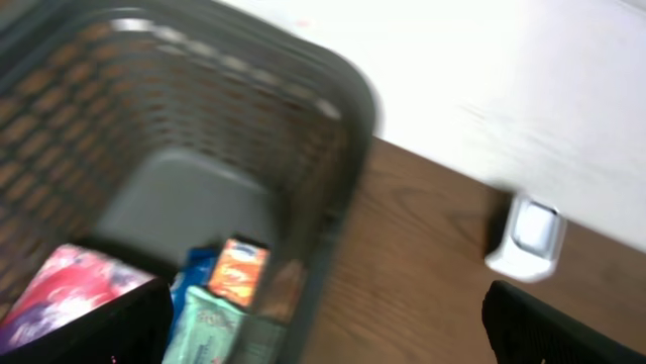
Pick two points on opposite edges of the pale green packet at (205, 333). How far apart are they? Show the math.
Real size ~ 6.8 cm
Edges: (177, 324), (233, 343)
Apparent size = sqrt((233 - 177)**2 + (343 - 324)**2) = 59 px
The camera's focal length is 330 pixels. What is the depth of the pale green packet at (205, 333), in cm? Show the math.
Distance = focal length * real size / apparent size = 330 * 6.8 / 59 = 38.0 cm
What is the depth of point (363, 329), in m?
0.47
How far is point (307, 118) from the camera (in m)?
0.35
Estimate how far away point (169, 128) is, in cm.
45.3
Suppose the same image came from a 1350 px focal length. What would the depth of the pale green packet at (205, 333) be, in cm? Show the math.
Distance = focal length * real size / apparent size = 1350 * 6.8 / 59 = 155.6 cm
